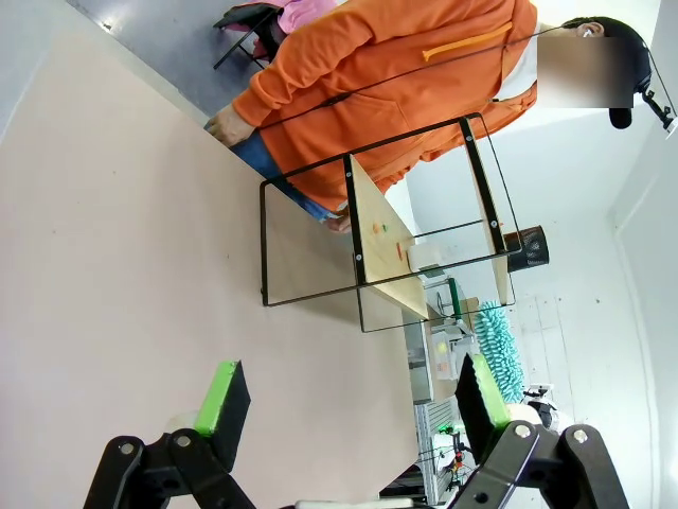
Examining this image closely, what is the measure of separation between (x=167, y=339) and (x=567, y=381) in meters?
3.944

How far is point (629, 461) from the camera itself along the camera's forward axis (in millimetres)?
2718

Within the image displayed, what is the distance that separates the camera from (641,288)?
301.7 cm

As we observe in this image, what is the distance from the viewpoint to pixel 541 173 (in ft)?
10.003

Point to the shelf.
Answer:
[367, 195]

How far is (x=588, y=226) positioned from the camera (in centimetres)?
362.0

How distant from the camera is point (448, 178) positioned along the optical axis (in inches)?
122.66

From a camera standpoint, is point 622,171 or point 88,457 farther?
point 622,171

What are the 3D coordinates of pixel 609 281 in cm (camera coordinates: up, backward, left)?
(-7.9, -336.8, -276.4)

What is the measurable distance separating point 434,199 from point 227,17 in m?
2.320

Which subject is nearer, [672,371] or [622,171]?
[672,371]

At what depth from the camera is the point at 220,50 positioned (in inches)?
85.36

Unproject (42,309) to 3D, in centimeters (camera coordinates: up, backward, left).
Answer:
(-2.7, -22.8, 23.3)

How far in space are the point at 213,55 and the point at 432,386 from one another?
8.320 feet

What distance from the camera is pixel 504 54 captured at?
55.1 cm

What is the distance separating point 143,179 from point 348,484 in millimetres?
594

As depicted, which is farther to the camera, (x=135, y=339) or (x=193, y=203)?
(x=193, y=203)

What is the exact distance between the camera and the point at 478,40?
524 mm
